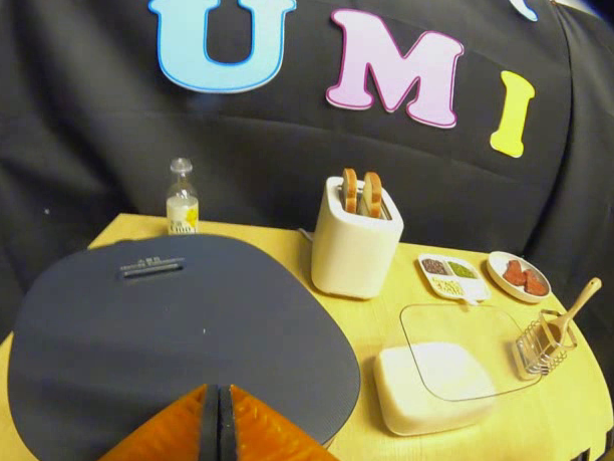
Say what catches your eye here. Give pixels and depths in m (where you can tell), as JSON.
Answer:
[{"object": "wooden spoon", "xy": [575, 307]}, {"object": "rice cooker", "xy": [180, 337], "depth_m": 0.168}, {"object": "white rice box", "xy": [434, 378], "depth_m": 0.374}, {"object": "wire chopstick holder", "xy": [545, 342]}]

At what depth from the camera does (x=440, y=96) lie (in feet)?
2.336

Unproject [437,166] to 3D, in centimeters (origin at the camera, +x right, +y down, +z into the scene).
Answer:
(36.3, -19.5, 80.3)

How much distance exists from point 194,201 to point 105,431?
0.537 meters

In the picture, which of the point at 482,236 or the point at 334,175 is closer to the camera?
the point at 334,175

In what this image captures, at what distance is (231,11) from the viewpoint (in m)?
0.551

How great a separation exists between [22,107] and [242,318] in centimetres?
82.5

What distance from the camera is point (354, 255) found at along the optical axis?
0.520 m

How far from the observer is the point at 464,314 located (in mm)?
549

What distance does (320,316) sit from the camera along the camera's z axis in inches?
8.07

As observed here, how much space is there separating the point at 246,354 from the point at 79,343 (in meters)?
0.102

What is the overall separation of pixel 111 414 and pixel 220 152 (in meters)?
0.679

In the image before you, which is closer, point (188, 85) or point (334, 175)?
point (188, 85)

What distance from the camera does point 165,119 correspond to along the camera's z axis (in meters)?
0.642

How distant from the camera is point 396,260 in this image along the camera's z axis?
2.358ft

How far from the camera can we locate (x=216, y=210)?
2.524 feet

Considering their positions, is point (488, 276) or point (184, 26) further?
point (488, 276)

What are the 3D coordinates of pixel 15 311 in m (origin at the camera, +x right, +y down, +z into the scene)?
(-0.822, 0.262, 0.608)
